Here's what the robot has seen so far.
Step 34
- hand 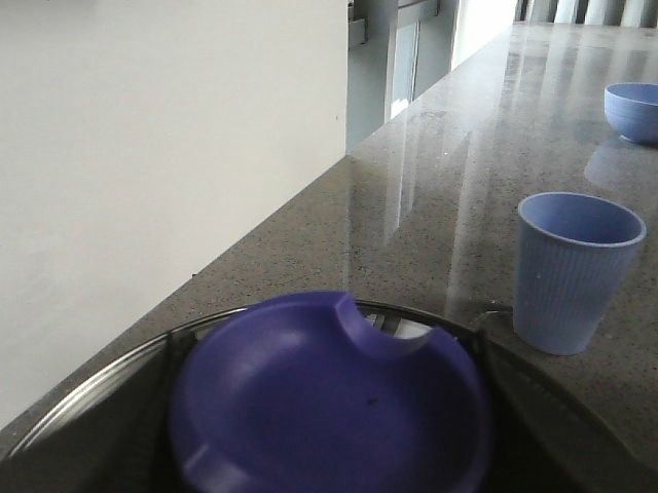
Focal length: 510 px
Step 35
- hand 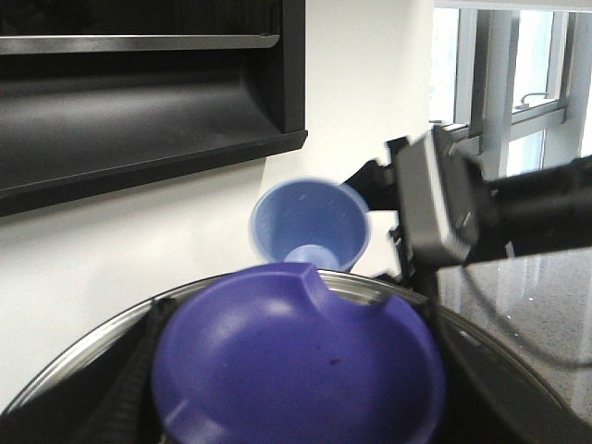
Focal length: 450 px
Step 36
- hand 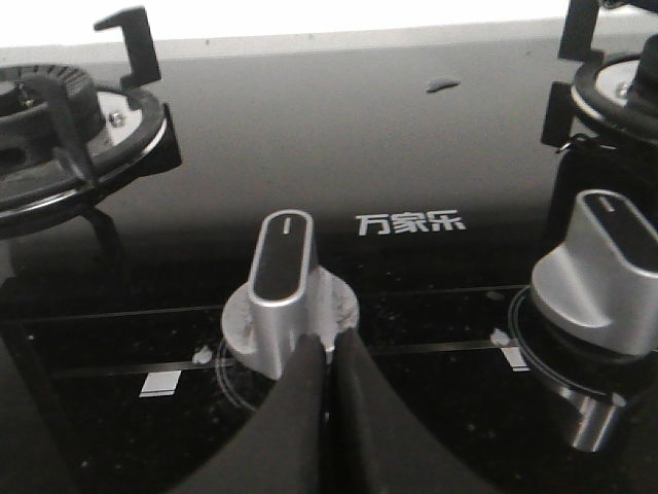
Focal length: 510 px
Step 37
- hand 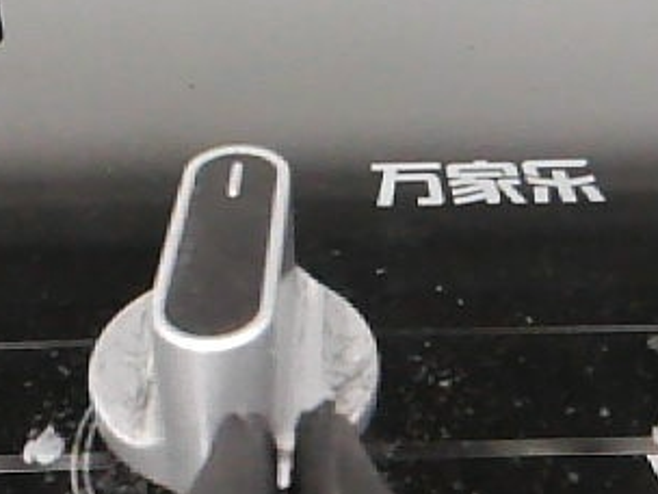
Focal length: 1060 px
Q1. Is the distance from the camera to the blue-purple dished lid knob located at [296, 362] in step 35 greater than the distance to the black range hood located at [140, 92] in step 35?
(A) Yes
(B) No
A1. B

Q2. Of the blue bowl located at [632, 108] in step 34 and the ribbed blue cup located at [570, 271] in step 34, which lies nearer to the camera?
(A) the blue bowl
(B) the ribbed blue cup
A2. B

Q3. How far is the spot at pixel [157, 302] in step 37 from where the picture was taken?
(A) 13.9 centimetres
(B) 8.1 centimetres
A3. A

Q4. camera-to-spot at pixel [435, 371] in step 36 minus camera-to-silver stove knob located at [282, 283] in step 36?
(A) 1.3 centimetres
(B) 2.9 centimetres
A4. B

